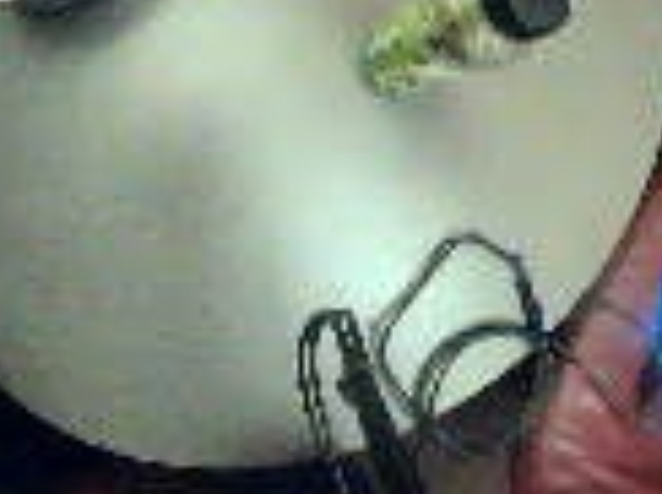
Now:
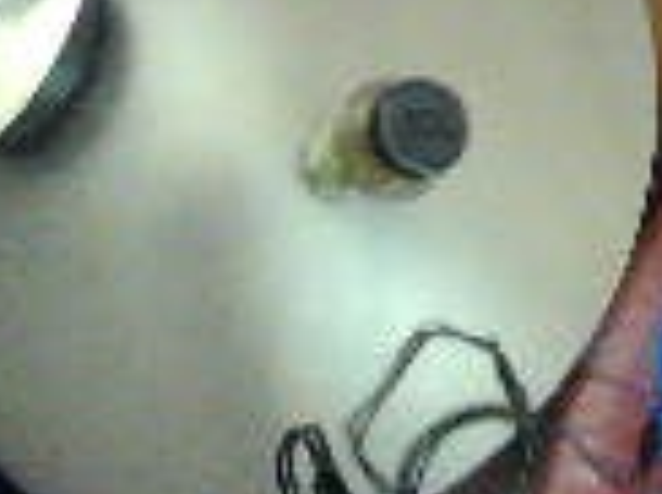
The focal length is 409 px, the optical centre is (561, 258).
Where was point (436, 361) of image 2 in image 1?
[462, 268]
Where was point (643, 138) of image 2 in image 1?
[661, 85]
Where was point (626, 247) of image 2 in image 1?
[639, 187]
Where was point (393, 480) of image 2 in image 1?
[409, 387]
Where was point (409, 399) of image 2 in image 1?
[433, 304]
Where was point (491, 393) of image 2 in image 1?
[508, 309]
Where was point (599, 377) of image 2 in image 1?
[608, 306]
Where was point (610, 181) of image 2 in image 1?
[630, 120]
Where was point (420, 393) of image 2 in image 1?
[443, 300]
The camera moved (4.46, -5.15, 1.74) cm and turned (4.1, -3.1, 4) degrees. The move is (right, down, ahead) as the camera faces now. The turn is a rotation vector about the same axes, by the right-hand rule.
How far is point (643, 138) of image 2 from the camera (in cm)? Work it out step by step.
Match in image 1: (661, 85)
Lens distortion: too large to triangulate
Depth by eye: about 52.3 cm
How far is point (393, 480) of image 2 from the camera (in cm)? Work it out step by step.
Match in image 1: (409, 387)
Lens distortion: too large to triangulate
Depth by eye: about 33.3 cm
